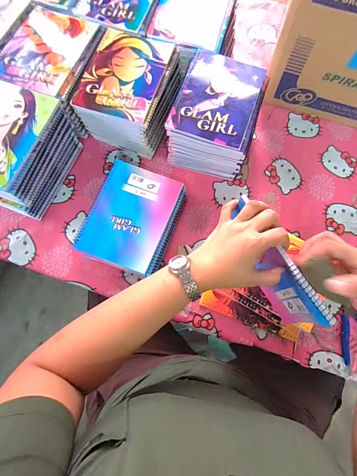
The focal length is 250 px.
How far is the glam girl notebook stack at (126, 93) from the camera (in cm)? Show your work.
Opposite edges: (148, 38), (109, 145)
Real span ≈ 25.0 cm
Span in pixels = √((148 − 109)² + (145 − 38)²) = 114 px
Depth = focal length × real span / span in pixels = 250 × 25.0 / 114 = 54.8 cm
